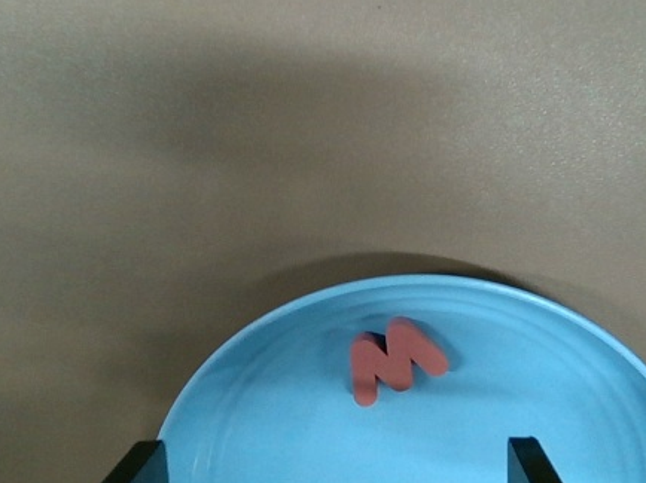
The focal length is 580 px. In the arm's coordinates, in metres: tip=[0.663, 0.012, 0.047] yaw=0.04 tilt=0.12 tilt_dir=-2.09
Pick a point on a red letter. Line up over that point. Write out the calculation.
Red letter: pixel (395, 363)
Going straight down, the gripper lands at: (353, 377)
Gap right in the image ~ 0.015 m
Gap up in the image ~ 0.005 m
Image right, in the arm's axes = (cos(yaw), sin(yaw)) = (cos(0.04), sin(0.04)) = (0.999, 0.040)
Image up, in the arm's axes = (-sin(yaw), cos(yaw)) = (-0.040, 0.999)
Move = gap right * image right + gap up * image up = 0.015 * (0.999, 0.040) + 0.005 * (-0.040, 0.999) = (0.015, 0.006) m
New position = tip + move = (0.663, 0.012) + (0.015, 0.006) = (0.678, 0.018) m
Distance to move = sqrt(0.015**2 + 0.006**2) = 0.016 m
Lined up before moving (within 0.02 m)? 0.016 < 0.02, so yes
